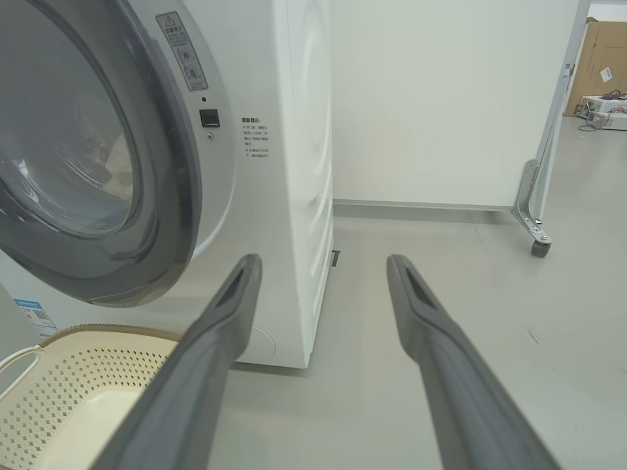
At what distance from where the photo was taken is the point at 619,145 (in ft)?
6.08

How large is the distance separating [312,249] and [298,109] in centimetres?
23.4

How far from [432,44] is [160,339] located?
0.88 m

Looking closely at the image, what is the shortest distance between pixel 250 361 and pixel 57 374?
307 mm

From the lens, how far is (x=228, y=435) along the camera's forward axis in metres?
0.47

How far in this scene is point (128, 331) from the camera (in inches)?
19.46

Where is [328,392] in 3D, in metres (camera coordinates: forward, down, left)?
(0.532, 0.274, -0.026)

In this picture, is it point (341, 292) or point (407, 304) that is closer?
point (407, 304)

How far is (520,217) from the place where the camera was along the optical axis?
927 millimetres

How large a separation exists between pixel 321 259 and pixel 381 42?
56.6 centimetres

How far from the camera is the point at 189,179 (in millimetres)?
322

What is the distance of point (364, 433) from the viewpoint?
466mm

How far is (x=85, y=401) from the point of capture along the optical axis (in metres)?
0.51

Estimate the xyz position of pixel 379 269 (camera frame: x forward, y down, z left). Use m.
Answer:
(0.840, 0.093, -0.174)

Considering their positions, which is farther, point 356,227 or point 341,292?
point 356,227

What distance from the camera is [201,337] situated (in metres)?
0.08

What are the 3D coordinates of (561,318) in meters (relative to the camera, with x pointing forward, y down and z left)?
(0.651, 0.176, -0.526)

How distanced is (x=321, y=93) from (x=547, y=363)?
64.2 cm

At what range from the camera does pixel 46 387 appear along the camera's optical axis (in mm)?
460

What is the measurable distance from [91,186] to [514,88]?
971 millimetres

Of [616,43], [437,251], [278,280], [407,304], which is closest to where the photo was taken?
[407,304]

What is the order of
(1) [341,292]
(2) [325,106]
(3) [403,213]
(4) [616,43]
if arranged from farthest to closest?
1. (4) [616,43]
2. (3) [403,213]
3. (1) [341,292]
4. (2) [325,106]
